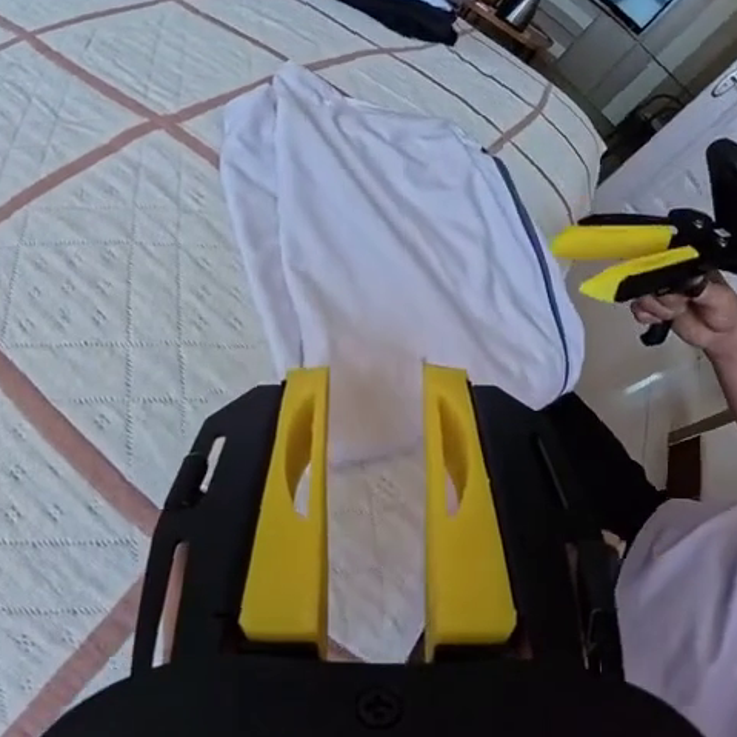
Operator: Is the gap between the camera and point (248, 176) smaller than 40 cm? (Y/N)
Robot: Y
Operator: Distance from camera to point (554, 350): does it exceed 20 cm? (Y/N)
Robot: Y
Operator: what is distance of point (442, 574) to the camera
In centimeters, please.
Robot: 6.9
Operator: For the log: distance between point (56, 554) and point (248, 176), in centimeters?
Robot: 25.4
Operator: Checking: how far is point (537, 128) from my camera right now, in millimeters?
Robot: 587
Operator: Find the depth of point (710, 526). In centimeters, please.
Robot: 30.9
